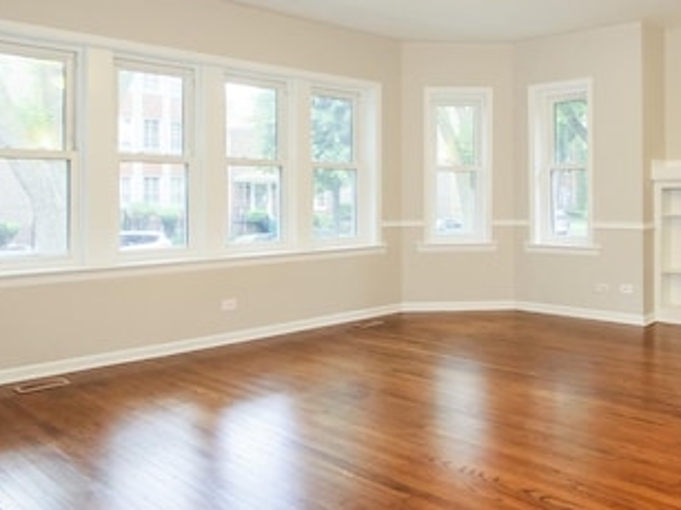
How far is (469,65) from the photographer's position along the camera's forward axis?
22.3 feet

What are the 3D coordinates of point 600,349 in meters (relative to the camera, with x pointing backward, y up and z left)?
(-5.21, -0.73, -2.01)

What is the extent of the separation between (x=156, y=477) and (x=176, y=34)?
3375 millimetres

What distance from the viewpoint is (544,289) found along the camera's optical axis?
674cm

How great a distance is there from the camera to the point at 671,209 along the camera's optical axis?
20.1 feet

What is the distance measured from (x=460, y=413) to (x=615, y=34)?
3.97 m

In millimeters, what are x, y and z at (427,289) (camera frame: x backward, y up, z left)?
(-7081, -336, -908)

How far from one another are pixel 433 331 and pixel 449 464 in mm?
2931

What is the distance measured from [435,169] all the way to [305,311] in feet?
6.39

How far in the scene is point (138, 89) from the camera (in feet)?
17.5

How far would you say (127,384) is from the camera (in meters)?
4.78

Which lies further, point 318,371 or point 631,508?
point 318,371

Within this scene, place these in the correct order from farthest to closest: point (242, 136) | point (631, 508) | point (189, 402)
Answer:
point (242, 136) → point (189, 402) → point (631, 508)

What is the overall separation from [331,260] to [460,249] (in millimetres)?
1376

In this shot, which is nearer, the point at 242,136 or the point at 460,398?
the point at 460,398

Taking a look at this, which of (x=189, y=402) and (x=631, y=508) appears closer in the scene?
(x=631, y=508)

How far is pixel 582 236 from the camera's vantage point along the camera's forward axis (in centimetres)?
650

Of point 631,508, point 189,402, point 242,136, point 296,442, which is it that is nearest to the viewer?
point 631,508

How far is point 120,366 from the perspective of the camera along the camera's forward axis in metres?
5.25

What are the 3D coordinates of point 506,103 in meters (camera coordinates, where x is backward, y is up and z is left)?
(-6.79, 1.56, -1.71)

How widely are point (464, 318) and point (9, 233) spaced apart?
12.6 ft

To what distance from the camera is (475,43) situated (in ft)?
22.0

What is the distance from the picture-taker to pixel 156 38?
5.23 meters
